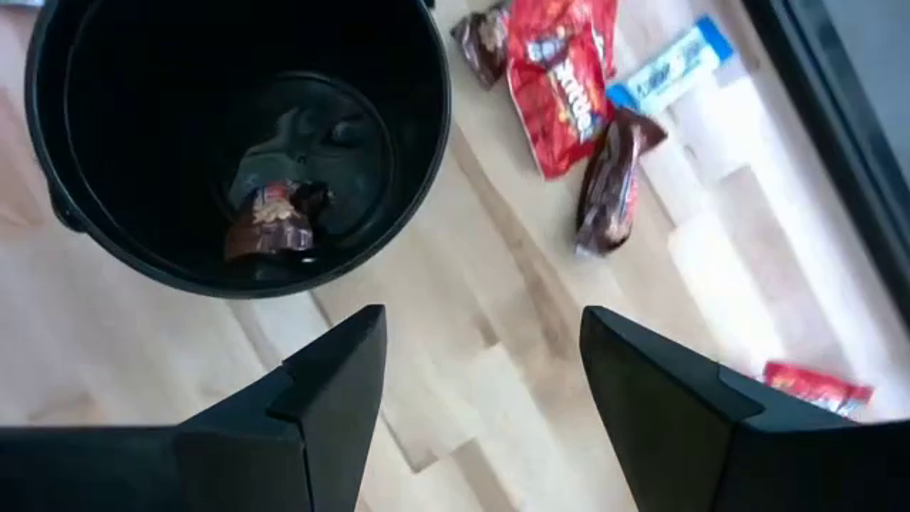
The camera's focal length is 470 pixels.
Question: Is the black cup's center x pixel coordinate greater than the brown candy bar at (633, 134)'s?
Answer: No

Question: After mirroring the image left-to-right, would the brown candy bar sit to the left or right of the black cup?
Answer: Left

